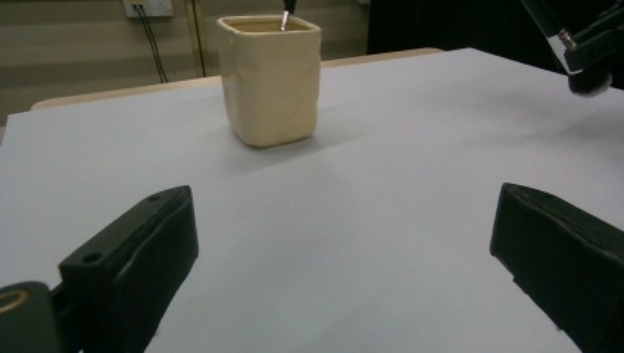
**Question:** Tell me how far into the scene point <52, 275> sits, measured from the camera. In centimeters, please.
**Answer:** 19.2 cm

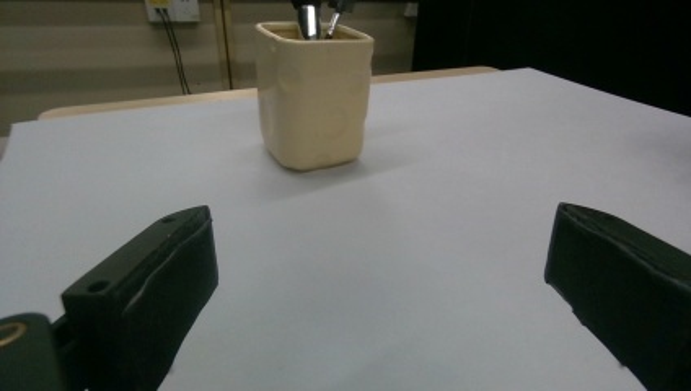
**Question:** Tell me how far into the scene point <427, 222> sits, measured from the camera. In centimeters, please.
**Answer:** 26.7 cm

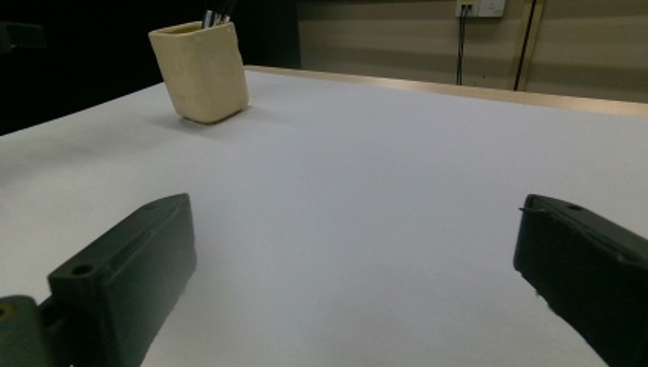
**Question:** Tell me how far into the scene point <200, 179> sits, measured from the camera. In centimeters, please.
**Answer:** 30.6 cm

